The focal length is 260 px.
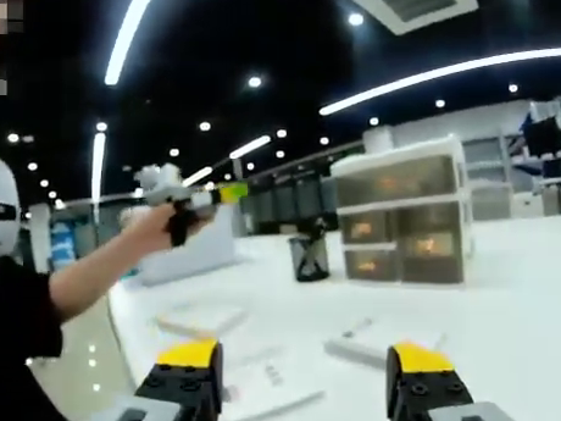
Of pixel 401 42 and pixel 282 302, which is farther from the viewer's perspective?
pixel 401 42

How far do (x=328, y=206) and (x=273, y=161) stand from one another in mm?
1736

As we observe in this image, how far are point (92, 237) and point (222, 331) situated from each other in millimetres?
6709

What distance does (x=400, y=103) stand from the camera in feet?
14.400

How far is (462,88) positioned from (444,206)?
4984mm

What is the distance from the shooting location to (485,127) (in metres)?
3.672

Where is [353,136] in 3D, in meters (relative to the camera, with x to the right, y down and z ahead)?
(1.567, -1.662, 5.384)

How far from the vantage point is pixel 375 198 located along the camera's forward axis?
1.360ft

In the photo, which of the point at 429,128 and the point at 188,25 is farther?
the point at 429,128

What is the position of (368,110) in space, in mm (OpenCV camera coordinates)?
(1740, -2059, 4747)

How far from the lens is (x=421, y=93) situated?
392.1cm

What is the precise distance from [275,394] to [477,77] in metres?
5.053

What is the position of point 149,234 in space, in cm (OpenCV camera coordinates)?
(-23.7, 4.0, 42.2)

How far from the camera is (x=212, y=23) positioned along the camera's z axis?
7.005 feet

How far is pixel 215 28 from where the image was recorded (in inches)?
87.37

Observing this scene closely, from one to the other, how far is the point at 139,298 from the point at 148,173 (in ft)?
1.215

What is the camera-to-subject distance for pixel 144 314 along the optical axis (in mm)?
460

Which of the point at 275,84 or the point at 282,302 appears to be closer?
the point at 282,302

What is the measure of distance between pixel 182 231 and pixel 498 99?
5.685m

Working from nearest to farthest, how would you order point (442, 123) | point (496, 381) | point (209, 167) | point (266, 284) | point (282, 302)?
point (496, 381)
point (282, 302)
point (266, 284)
point (442, 123)
point (209, 167)

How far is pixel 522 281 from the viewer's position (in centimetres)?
25.0

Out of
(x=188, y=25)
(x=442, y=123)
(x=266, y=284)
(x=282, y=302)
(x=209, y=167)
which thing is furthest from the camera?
(x=209, y=167)

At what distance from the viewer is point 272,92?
373.6cm
